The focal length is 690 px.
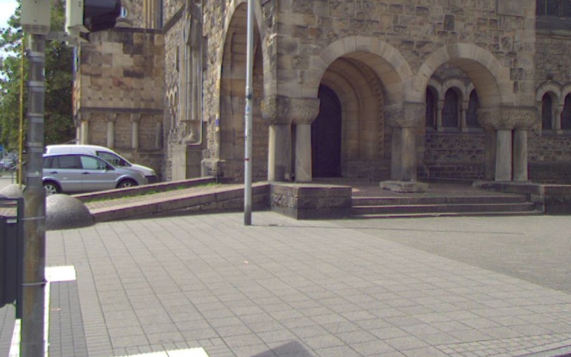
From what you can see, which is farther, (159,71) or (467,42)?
(159,71)

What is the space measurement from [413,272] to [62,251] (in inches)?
196

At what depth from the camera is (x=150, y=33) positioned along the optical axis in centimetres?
2995

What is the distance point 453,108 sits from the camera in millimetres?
25511

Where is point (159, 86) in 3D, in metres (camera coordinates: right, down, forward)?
(-5.59, -3.90, 30.13)

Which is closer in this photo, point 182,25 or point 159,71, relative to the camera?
point 182,25

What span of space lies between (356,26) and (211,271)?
29.7 ft

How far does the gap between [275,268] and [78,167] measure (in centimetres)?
1521

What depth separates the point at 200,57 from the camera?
75.2ft

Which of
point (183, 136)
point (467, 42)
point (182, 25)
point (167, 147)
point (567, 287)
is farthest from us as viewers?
point (167, 147)

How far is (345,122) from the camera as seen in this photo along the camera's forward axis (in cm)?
2278

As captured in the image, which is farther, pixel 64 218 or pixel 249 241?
pixel 64 218

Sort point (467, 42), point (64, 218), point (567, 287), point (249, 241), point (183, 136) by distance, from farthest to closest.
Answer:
point (183, 136)
point (467, 42)
point (64, 218)
point (249, 241)
point (567, 287)

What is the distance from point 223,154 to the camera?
20.6 metres

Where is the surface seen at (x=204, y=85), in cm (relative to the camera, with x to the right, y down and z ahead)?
(-270, -293, 2258)

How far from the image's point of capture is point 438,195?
15544mm

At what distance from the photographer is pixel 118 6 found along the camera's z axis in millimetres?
4673

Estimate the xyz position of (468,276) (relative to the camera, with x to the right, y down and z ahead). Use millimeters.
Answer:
(2089, 1083, 7971)

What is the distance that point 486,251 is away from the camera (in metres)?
9.99

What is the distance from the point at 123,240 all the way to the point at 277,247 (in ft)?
8.24

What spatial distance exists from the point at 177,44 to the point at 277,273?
1715 centimetres

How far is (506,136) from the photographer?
17565 mm

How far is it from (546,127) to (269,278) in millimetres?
21461
